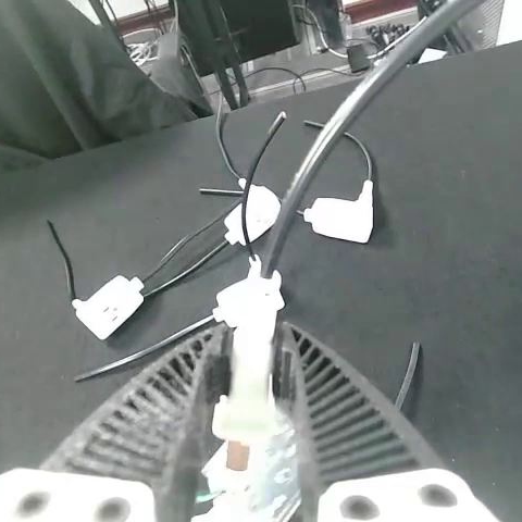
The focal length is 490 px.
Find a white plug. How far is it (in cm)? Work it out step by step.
Position in the image: (346, 220)
Edges: (305, 212), (372, 212)
Size in pixels = 372 − 305 = 67 px
Real size ≈ 5.7 cm
Distance from the camera = focal length × real size ÷ size in pixels = 490 × 5.7 ÷ 67 = 41.7 cm
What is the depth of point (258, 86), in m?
1.593
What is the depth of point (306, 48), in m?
1.620
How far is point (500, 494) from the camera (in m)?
0.291
